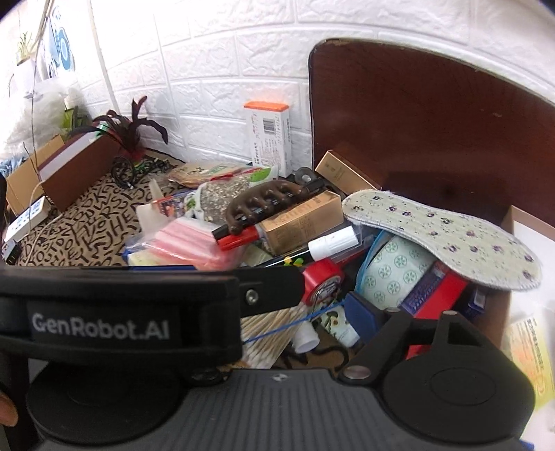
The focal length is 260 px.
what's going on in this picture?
a black robot gripper is over a messy pile of boxes, packets and other small items, with a white brick-patterned wall behind.
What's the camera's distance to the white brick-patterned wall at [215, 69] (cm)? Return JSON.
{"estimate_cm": 31.4}
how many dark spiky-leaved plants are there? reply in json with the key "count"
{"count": 1}
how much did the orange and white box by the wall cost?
can't tell from the photo
